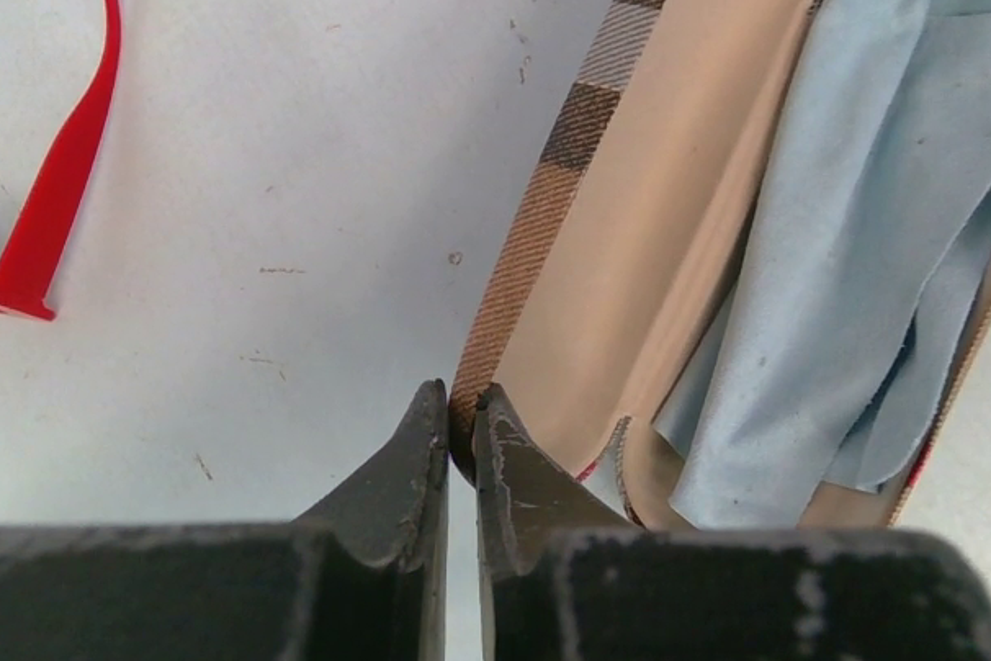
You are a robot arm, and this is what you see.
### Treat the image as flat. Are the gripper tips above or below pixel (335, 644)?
above

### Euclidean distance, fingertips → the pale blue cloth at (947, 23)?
5.5 inches

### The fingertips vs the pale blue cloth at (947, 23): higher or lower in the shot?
lower

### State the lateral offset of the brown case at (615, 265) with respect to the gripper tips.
1.4 inches to the right

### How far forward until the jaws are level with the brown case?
1.3 inches

